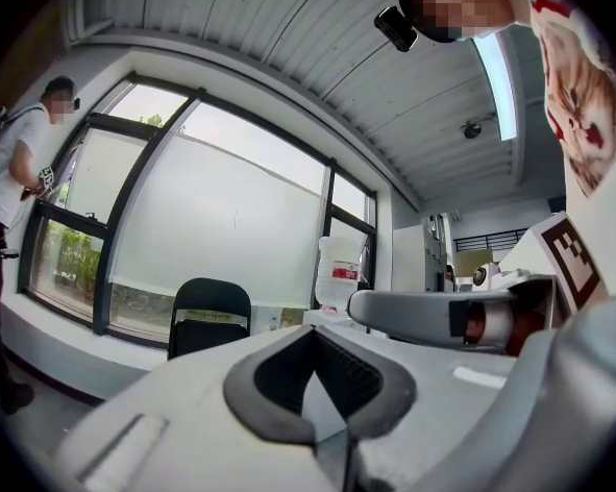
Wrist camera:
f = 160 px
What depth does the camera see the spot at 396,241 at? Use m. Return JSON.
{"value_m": 1.77}
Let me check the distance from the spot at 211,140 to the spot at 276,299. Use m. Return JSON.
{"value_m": 1.48}
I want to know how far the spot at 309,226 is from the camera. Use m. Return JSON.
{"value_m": 1.54}
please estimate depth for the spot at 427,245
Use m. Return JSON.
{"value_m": 1.52}
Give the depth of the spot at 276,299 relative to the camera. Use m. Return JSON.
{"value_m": 1.26}
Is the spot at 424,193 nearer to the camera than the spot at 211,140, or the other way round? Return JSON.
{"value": "spot at 211,140"}
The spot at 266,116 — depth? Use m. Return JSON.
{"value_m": 1.29}
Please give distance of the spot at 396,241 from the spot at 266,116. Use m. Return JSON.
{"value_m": 2.01}
